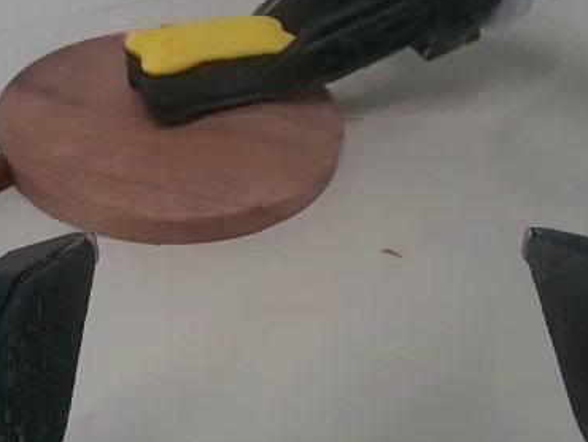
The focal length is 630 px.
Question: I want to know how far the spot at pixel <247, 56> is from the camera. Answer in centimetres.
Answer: 24.6 cm.

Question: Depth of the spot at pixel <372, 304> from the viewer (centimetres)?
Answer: 20.2 cm.

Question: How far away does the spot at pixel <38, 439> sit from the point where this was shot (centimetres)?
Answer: 7.6 cm.

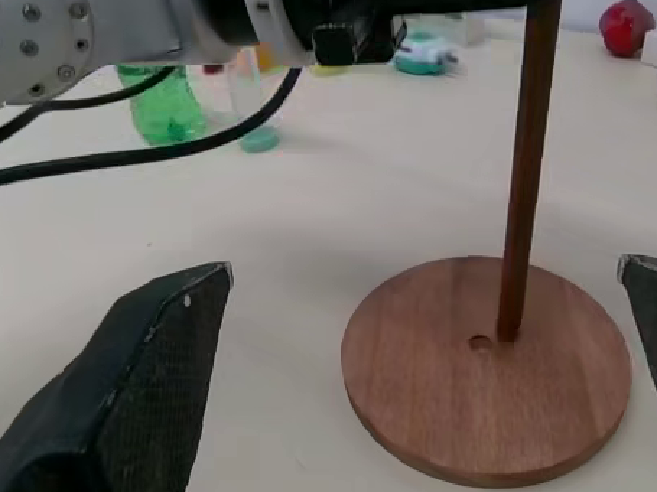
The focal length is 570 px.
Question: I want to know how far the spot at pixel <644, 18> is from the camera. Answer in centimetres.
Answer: 55.7 cm.

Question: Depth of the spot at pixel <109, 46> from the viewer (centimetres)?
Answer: 21.6 cm.

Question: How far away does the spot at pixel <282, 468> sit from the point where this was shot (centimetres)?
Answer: 25.3 cm.

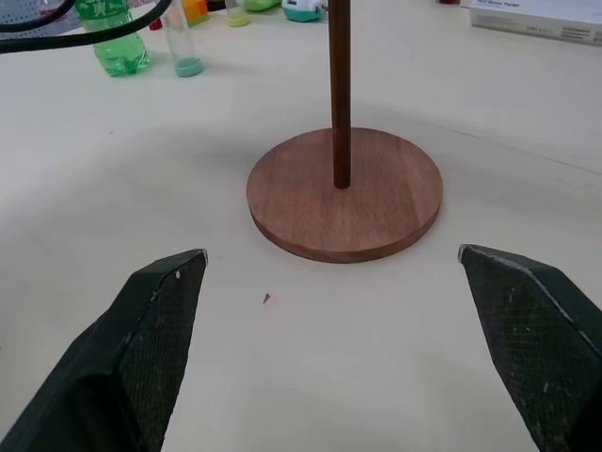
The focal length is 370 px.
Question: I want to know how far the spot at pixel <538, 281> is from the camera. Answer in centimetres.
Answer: 7.1 cm.

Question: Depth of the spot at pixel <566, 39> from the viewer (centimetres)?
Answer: 42.4 cm.

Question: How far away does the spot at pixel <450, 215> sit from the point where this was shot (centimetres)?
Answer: 24.7 cm.

